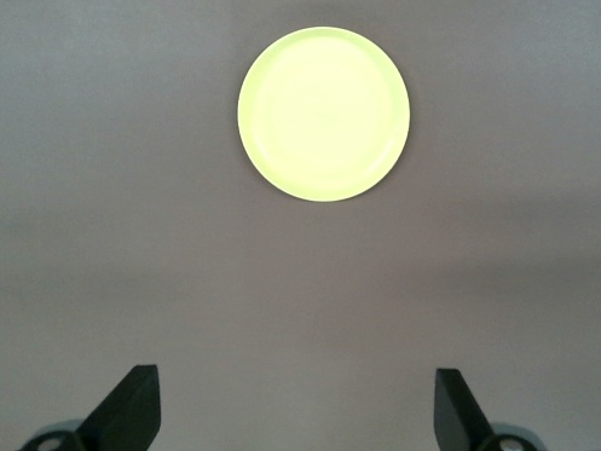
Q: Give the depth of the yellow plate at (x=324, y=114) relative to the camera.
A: 51.3 cm
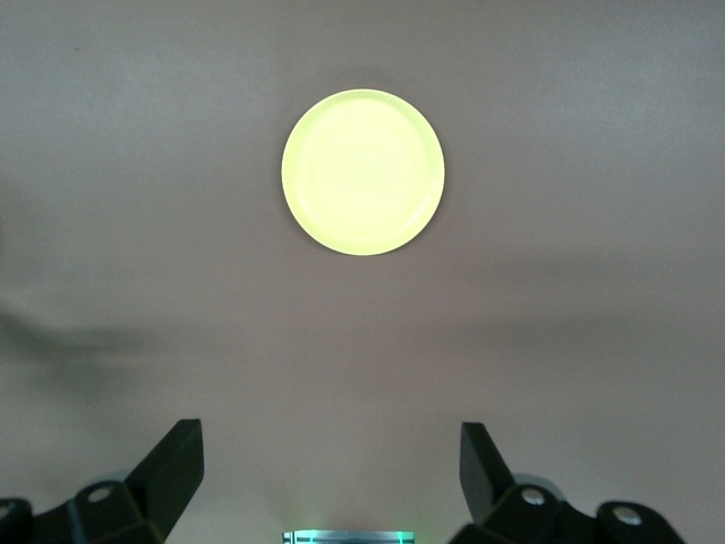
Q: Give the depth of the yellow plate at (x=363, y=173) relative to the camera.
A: 51.2 cm
